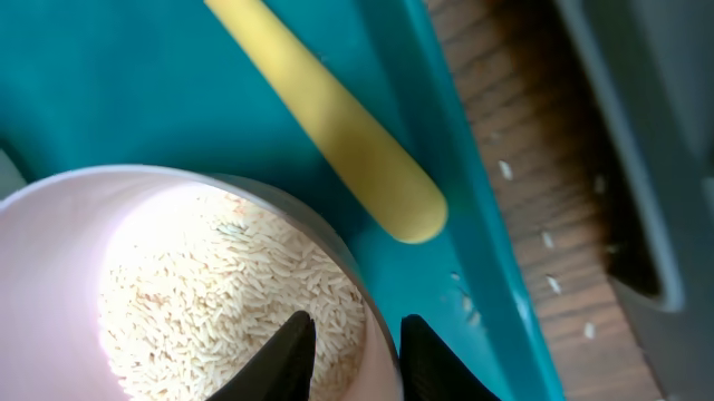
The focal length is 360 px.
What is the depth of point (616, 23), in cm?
6.5
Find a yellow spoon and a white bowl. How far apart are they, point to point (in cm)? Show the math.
Yellow spoon: pixel (335, 123), depth ≈ 10.8 cm
White bowl: pixel (67, 212), depth ≈ 10.3 cm
Difference across the image ≈ 8.1 cm
Depth difference = 10.8 - 10.3 = 0.5 cm
Distance = sqrt(difference across the image^2 + depth difference^2) = sqrt(8.1^2 + 0.5^2) = 8.1 cm
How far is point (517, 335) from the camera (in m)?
0.12
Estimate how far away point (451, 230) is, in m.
0.12
